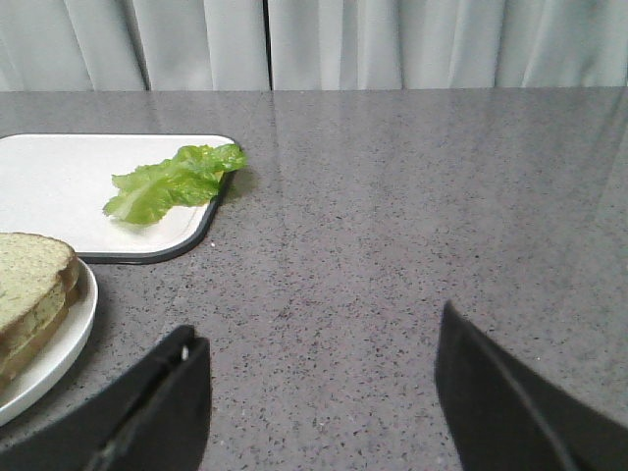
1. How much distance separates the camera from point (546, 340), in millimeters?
It's roughly 323 millimeters from the lens.
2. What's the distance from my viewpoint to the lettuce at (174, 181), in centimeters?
The depth is 47.7 centimeters.
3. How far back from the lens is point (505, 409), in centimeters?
Roughly 7.9 centimeters.
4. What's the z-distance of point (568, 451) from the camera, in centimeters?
It's about 6.3 centimeters away.
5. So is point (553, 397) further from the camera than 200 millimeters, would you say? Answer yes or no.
No
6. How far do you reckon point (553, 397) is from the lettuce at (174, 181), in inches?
It's about 17.4 inches.
